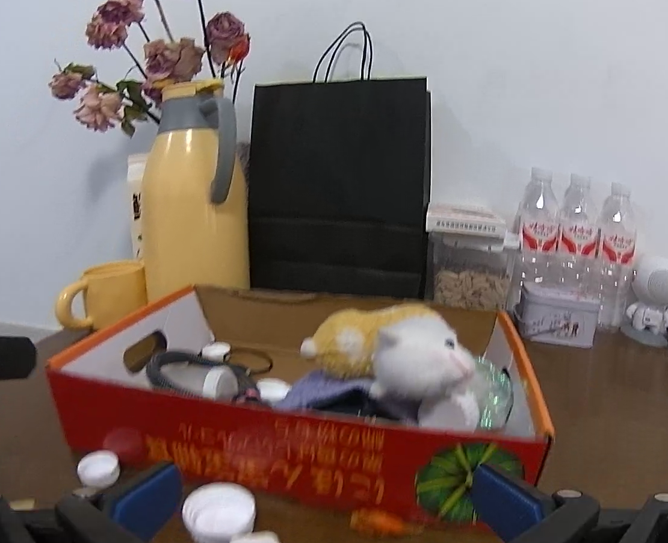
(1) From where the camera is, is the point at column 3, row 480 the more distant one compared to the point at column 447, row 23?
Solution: no
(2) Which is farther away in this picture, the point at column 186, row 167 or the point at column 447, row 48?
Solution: the point at column 447, row 48
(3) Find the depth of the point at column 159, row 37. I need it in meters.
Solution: approximately 0.743 m
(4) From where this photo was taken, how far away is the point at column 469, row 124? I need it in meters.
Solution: approximately 0.640 m
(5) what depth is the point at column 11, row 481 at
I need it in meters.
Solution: approximately 0.234 m
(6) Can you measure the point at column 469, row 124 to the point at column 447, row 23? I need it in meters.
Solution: approximately 0.172 m
